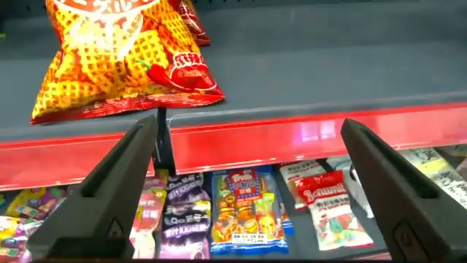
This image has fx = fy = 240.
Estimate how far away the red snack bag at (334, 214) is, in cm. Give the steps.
Real span ~ 15.3 cm
Edges: (320, 175), (346, 245)
Span in pixels = sqrt((346 - 320)**2 + (245 - 175)**2) = 75 px
Distance = focal length * real span / span in pixels = 240 * 15.3 / 75 = 49.0 cm
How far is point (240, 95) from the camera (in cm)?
21.1
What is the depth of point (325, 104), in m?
0.201
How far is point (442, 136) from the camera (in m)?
0.214
